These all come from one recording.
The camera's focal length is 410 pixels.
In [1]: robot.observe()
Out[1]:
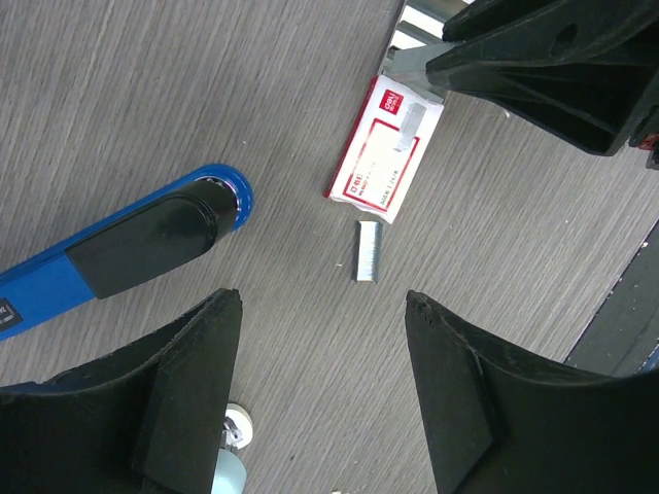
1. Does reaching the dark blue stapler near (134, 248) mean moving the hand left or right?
With respect to the fingers, the dark blue stapler near (134, 248) is located on the left.
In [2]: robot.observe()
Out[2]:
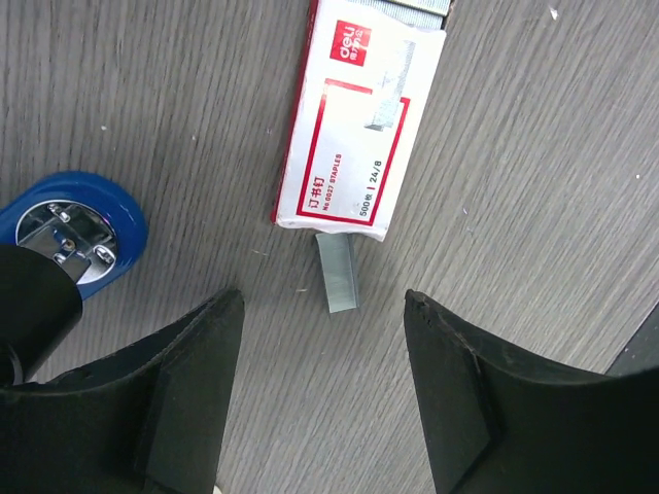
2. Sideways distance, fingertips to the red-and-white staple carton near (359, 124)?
The TCP must translate sideways to align with the red-and-white staple carton near (359, 124), by 1.2 cm to the right.
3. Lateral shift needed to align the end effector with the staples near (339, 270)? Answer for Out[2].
Taken left-right from the claw, the staples near (339, 270) are located 0.7 cm to the right.
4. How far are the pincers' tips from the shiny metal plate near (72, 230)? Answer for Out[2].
The straight-line distance between the gripper tips and the shiny metal plate near (72, 230) is 8.3 cm.
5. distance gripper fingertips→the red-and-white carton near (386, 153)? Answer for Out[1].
The distance from the fingertips to the red-and-white carton near (386, 153) is 9.7 cm.
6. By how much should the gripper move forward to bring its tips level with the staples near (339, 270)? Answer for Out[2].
Along the tool axis, the staples near (339, 270) sit beyond the tool tip by 1.2 cm.
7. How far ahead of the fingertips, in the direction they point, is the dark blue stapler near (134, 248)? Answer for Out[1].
Moving straight along its axis, the tool tip reaches the level of the dark blue stapler near (134, 248) after 2.0 cm.
